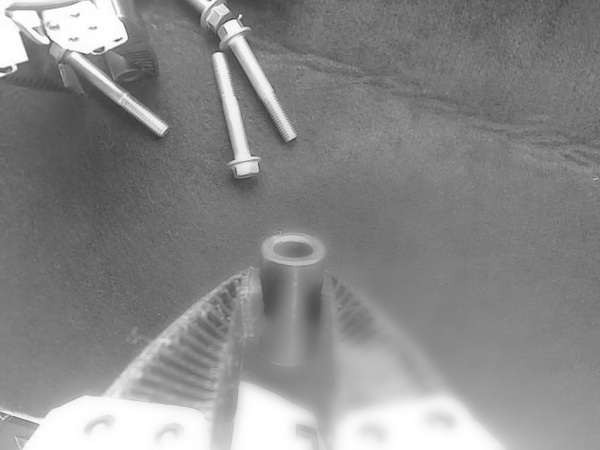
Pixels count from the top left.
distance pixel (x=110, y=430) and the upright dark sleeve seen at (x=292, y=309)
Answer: around 6.4 cm
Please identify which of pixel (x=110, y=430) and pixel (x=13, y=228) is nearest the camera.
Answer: pixel (x=110, y=430)
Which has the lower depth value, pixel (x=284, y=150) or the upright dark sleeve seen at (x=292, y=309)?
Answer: the upright dark sleeve seen at (x=292, y=309)
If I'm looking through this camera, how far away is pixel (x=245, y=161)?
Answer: around 25.3 cm
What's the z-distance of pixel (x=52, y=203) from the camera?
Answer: around 25.5 cm
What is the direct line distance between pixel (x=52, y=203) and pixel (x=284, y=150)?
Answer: around 14.3 cm
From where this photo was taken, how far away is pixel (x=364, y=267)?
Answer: around 27.0 cm
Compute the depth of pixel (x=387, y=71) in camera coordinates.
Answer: around 26.3 cm
